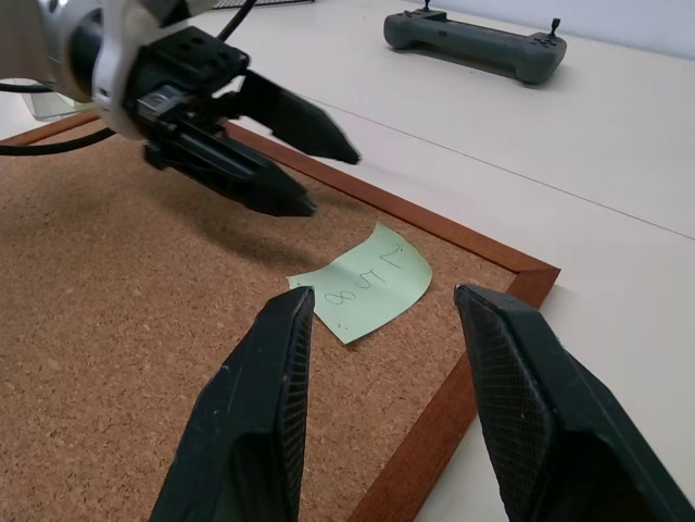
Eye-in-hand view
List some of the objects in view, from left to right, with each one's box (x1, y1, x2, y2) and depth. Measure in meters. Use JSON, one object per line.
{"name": "cork board", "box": [0, 128, 557, 522], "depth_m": 0.226}
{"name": "green sticky note", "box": [288, 224, 432, 344], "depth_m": 0.227}
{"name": "gray handheld controller", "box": [383, 9, 567, 84], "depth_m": 0.436}

